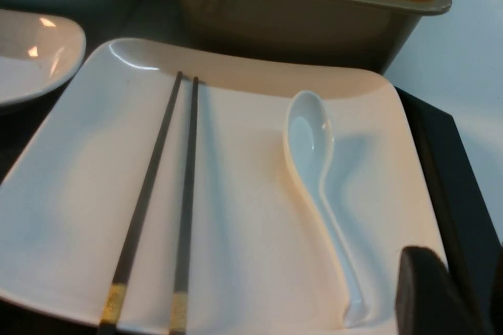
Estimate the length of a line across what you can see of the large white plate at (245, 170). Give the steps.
Real span: about 24.7 cm
Opposite edges: (12, 167), (438, 229)
Apparent span = sqrt((438 - 12)^2 + (229 - 167)^2) = 430 px
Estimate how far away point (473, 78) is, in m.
0.454
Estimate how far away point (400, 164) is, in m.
0.329
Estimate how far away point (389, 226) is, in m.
0.287
